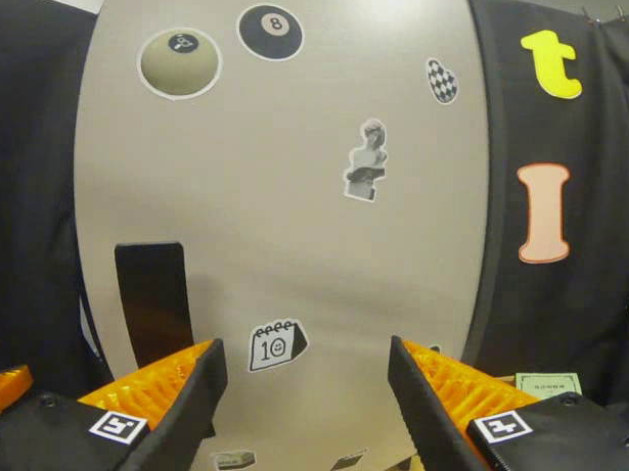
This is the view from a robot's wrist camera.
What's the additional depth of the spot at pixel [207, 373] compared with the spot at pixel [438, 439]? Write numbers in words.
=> five centimetres
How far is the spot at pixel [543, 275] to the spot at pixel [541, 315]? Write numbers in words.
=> twelve centimetres
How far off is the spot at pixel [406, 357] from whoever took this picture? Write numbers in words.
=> thirteen centimetres
